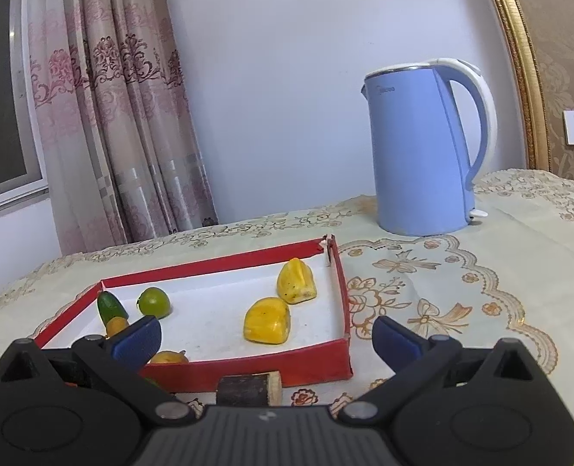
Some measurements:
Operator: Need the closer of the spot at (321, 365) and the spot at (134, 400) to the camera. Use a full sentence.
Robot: Of the spot at (321, 365) and the spot at (134, 400), the one in front from the camera's view is the spot at (134, 400).
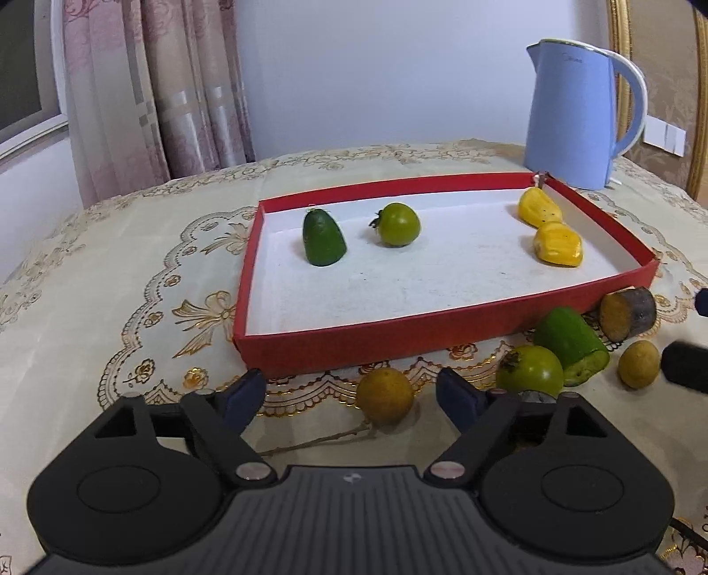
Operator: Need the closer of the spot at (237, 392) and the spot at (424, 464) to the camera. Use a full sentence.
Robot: Of the spot at (237, 392) and the spot at (424, 464), the one in front from the camera's view is the spot at (237, 392).
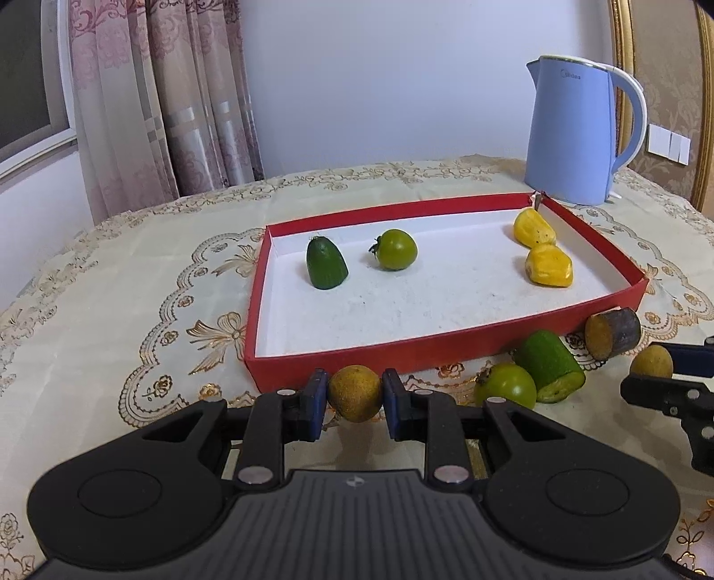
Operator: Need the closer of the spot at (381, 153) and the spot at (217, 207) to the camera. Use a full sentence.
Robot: Of the spot at (381, 153) and the spot at (217, 207), the one in front from the camera's view is the spot at (217, 207).
